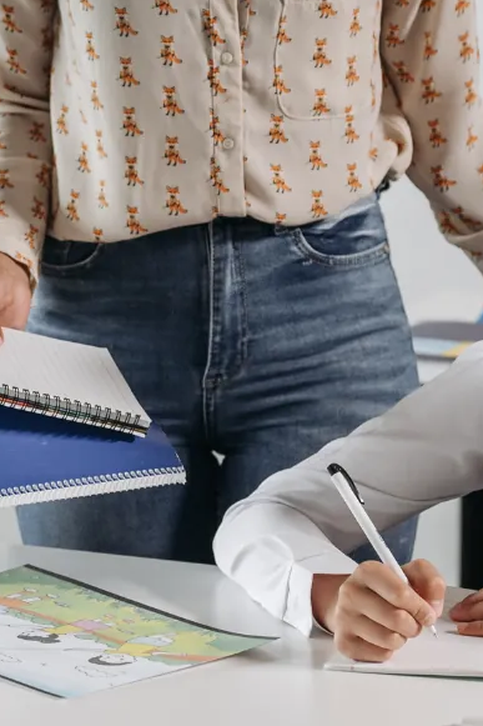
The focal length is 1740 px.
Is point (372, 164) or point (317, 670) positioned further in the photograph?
point (372, 164)

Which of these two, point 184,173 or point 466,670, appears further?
point 184,173

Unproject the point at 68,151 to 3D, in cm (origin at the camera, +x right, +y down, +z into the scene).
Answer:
(-16, -20, 162)

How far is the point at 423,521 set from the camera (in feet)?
10.3

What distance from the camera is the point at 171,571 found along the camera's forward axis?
1483mm

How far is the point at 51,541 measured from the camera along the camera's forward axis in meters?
1.61

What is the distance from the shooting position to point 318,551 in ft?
4.50

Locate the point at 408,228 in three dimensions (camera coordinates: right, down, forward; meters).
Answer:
(0.29, -0.24, 3.04)

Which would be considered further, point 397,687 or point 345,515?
point 345,515

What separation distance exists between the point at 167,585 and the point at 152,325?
249 millimetres

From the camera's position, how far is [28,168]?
5.34 feet

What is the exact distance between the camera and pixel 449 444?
4.89ft

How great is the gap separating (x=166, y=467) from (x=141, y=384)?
5.4 inches

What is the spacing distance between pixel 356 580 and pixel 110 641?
0.19 m

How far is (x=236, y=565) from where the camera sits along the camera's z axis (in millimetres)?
1416

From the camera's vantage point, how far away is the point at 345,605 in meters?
1.28

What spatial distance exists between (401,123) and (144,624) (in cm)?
59

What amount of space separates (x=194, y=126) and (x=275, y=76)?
0.09 metres

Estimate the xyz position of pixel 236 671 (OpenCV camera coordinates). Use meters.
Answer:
(0.00, 0.22, 1.26)

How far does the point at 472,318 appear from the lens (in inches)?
96.1

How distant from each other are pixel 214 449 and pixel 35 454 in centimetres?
24
